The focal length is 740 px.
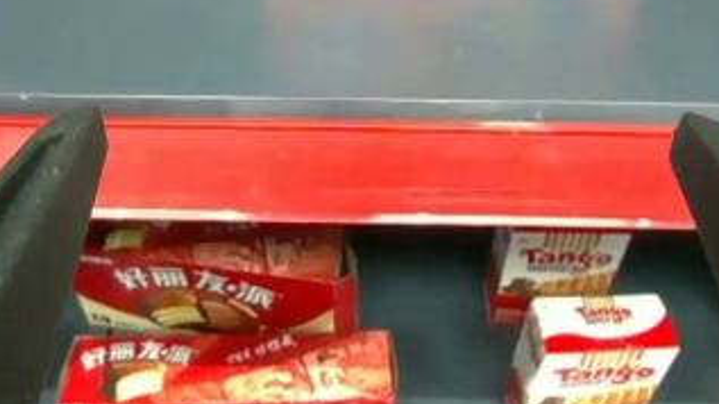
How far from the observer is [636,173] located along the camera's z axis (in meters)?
0.285

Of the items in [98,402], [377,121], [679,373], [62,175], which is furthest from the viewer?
[679,373]

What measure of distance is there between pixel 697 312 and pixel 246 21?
558 millimetres

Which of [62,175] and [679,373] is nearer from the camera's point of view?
[62,175]

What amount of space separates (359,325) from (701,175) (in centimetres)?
58.9

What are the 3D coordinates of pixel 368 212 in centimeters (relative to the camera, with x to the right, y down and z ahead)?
(0.3, 0.4, 29.6)

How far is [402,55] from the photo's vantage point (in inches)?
11.83

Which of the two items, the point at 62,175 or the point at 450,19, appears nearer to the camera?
the point at 62,175

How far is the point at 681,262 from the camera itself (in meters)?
0.737

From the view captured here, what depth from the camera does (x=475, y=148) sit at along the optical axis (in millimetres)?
281

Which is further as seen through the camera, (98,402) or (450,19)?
(98,402)

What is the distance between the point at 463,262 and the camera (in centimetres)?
73.2

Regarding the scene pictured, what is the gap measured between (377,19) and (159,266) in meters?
0.364

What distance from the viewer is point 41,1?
333 mm

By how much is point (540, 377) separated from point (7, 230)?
515mm

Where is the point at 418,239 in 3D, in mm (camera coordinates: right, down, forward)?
(58, 36, 751)

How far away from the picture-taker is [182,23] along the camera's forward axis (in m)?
0.319

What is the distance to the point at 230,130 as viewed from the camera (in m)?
0.279

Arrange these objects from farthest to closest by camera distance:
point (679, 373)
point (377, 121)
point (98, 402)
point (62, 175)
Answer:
point (679, 373)
point (98, 402)
point (377, 121)
point (62, 175)

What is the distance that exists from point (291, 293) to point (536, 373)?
20.0 cm

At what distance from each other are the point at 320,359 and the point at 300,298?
7.5cm

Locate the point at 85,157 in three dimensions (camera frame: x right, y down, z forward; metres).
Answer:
(-0.041, -0.007, 0.111)

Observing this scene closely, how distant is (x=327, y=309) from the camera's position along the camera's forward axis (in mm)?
620
